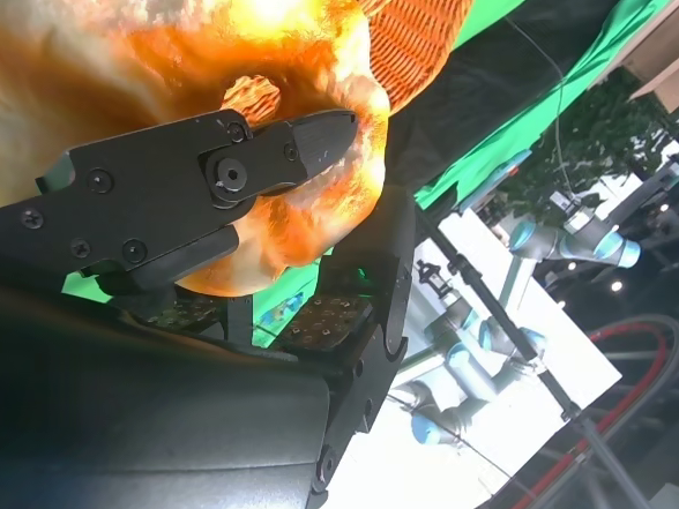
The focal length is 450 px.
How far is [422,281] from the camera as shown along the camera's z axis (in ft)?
5.08

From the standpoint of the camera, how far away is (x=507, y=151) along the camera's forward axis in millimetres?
1414

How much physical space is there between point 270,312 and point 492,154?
71.5 cm

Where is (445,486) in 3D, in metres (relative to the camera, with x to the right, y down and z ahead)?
(0.448, 0.985, 1.883)

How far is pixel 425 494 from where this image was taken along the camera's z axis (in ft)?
6.21

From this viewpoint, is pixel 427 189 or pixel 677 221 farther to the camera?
pixel 677 221

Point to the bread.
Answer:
(158, 53)

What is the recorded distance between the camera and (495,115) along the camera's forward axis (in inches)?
37.14

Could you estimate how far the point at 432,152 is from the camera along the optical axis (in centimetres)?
92.1

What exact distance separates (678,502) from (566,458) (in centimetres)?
86.1

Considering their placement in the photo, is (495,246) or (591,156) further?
(591,156)

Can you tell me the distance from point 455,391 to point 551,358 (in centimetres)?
49.4

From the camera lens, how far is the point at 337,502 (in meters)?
1.90

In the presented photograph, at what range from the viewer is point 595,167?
164.99 inches

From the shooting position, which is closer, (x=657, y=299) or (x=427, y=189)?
(x=427, y=189)

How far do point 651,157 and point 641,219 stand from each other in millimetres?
1344

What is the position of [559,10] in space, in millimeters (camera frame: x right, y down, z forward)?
(481, -533, 981)

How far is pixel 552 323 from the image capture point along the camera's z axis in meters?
1.95
